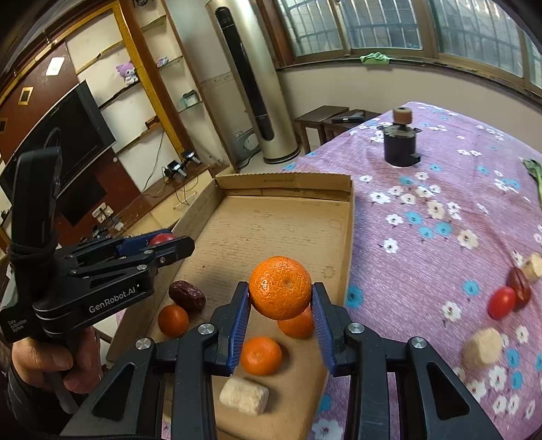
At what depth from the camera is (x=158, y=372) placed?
0.193 ft

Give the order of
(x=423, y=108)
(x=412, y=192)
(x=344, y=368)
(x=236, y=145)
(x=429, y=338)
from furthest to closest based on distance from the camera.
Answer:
1. (x=236, y=145)
2. (x=423, y=108)
3. (x=412, y=192)
4. (x=429, y=338)
5. (x=344, y=368)

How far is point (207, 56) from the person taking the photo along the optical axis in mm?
1492

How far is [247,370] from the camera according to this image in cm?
13.6

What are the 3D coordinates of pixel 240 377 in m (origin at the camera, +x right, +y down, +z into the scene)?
(-0.025, 0.121, 0.133)

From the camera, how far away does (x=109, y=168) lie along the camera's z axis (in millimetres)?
1489

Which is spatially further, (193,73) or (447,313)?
(193,73)

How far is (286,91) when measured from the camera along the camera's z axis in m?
1.82

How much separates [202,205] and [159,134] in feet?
5.96

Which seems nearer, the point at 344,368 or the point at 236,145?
the point at 344,368

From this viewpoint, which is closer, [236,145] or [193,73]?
[193,73]

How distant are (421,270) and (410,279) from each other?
0.63 inches

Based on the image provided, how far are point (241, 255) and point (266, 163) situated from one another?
1.94 metres

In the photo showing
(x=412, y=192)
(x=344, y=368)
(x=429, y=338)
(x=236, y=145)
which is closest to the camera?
(x=344, y=368)

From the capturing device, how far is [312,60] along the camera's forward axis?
4.780 ft

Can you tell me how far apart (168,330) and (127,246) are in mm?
87

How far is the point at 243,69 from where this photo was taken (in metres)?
1.45

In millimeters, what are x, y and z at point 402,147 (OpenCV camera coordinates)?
(201, -116, 276)

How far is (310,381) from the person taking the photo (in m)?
0.13

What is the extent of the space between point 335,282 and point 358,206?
115 mm

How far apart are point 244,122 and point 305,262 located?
2133mm

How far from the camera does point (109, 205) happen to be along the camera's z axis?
1.61 metres

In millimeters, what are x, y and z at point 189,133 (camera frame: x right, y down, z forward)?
(-754, -807, 1779)
